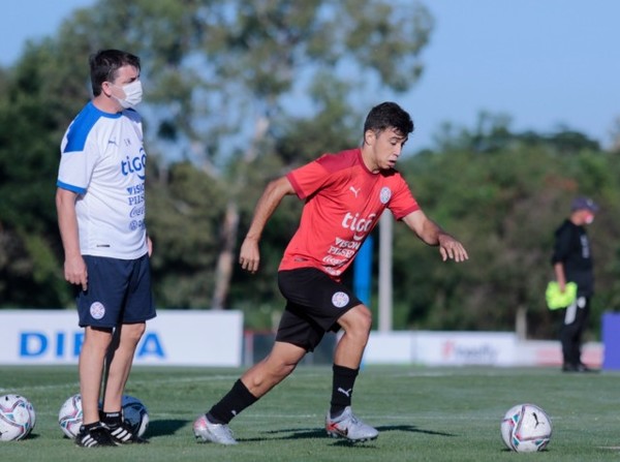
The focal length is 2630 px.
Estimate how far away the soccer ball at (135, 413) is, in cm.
1615.6
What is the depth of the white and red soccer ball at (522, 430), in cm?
1495.3
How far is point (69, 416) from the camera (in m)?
16.06
